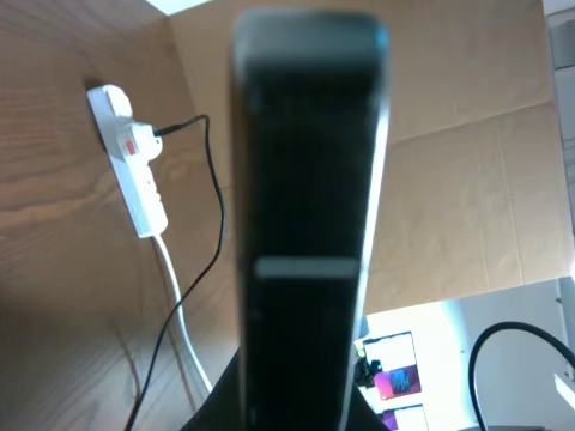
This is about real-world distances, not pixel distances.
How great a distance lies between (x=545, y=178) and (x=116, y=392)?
94.0cm

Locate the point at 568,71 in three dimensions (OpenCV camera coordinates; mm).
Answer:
(2167, -1115, 2963)

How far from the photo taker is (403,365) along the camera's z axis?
2.944m

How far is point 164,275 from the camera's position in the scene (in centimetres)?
59.6

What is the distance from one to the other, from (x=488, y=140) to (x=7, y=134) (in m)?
0.886

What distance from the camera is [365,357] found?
2.541 metres

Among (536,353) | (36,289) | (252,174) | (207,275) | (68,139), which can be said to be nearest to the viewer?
(252,174)

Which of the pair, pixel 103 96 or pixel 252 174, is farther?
pixel 103 96

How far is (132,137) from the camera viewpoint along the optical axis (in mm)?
499

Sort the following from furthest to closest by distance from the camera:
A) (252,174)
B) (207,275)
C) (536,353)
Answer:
1. (536,353)
2. (207,275)
3. (252,174)

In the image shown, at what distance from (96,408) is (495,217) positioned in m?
0.878

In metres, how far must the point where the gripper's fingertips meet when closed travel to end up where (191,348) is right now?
0.570

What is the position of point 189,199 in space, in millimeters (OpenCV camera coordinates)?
(-193, -32, 770)

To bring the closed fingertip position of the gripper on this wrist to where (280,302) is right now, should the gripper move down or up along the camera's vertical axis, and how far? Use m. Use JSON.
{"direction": "up", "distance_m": 0.022}

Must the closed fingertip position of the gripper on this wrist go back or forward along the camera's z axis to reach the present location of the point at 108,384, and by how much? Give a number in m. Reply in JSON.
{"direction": "forward", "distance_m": 0.316}

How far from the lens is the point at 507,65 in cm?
83.6

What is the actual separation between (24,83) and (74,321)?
0.816 feet

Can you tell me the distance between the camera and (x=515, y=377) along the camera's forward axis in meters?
3.560

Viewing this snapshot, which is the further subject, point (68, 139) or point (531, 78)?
point (531, 78)

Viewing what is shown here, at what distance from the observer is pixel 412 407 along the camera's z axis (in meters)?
3.013

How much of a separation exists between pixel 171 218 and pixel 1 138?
0.331m

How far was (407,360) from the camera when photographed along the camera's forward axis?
294.0 cm

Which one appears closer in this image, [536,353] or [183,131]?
[183,131]

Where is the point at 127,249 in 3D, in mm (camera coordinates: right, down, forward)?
(-211, 45, 512)

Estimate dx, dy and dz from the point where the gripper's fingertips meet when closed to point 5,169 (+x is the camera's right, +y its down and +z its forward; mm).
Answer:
(-252, -75, 251)

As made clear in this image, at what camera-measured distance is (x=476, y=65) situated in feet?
2.766

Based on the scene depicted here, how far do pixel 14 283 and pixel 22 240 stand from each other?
4.0cm
